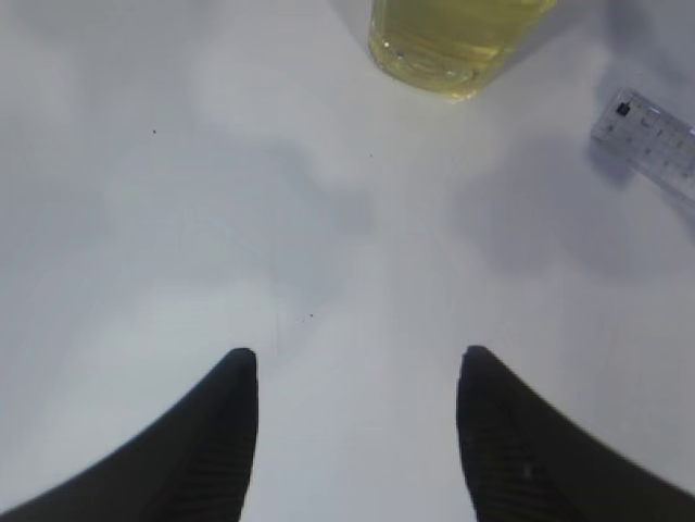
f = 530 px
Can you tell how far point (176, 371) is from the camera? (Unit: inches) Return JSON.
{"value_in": 10.1}
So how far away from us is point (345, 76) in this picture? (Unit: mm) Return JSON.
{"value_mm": 257}
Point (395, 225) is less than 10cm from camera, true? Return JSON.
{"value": false}
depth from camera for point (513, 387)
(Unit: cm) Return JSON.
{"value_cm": 9.8}
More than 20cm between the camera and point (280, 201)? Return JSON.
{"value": true}
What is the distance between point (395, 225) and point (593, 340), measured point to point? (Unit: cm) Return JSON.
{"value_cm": 10.8}
